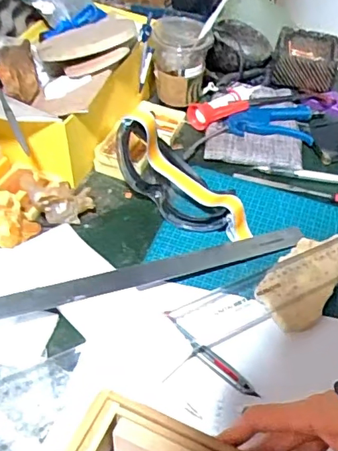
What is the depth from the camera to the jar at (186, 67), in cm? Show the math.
Edge pixels: (181, 16), (181, 108)
Physical size across the line of sight ≈ 14.6 cm
Size in pixels = 108 - 16 = 92 px
Focal length ≈ 510 px
Depth = focal length · physical size / size in pixels = 510 · 14.6 / 92 = 80.9 cm
